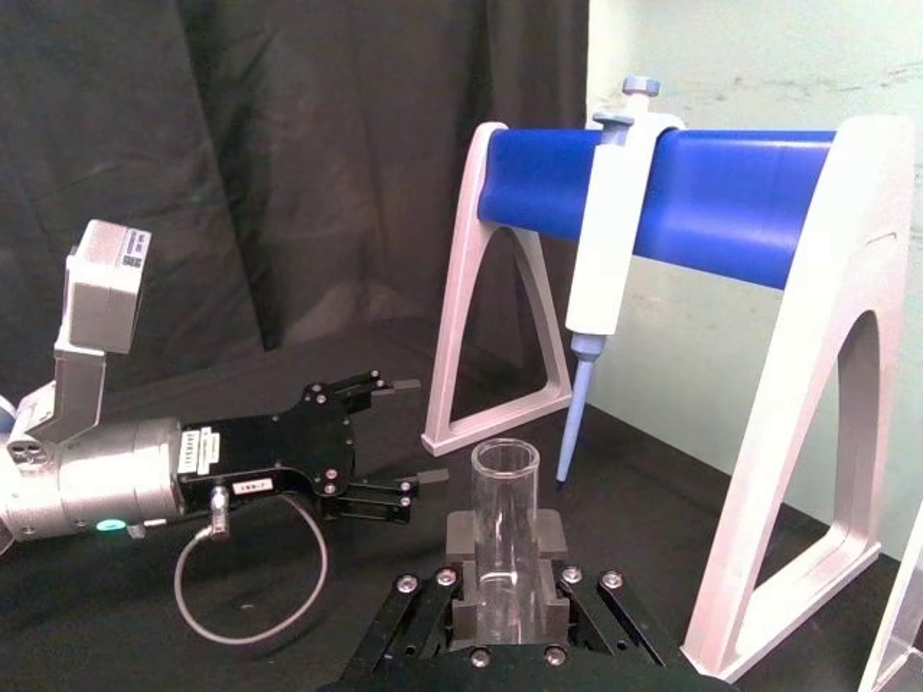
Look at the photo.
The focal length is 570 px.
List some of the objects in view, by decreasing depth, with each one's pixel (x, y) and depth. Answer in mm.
- white and blue pipette: [622, 162]; 293 mm
- blue and white pipette stand: [821, 219]; 230 mm

